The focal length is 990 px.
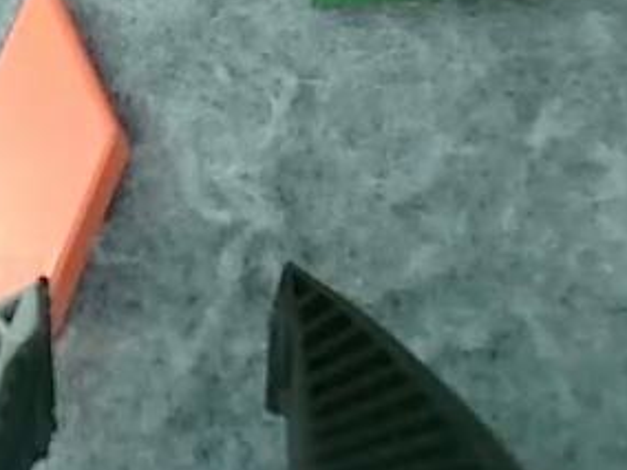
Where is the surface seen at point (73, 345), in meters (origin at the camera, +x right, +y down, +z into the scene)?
(-0.035, 0.016, 0.143)

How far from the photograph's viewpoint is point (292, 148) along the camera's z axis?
14.8 centimetres

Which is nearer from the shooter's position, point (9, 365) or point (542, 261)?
point (9, 365)

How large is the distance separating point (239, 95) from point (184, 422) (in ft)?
0.16

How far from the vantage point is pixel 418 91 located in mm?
149

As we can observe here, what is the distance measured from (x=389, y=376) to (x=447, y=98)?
0.05 meters

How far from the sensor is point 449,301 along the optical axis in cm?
14.4

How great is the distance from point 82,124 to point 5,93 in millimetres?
14

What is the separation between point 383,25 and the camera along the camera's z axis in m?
0.15

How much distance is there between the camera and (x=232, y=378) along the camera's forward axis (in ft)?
0.47

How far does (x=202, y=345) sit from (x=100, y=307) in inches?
0.62

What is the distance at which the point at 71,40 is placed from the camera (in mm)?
144

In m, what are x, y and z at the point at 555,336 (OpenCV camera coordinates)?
(0.032, 0.013, 0.143)

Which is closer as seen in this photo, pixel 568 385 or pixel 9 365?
pixel 9 365

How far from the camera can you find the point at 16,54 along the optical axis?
0.14m

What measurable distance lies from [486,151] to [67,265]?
0.06 metres

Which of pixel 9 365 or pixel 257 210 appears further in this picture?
pixel 257 210

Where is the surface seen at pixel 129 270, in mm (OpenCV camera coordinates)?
(-27, 5, 145)

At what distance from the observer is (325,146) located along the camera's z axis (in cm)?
14.8

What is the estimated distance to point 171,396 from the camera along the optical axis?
14.2 centimetres

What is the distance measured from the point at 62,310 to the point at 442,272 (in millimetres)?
54
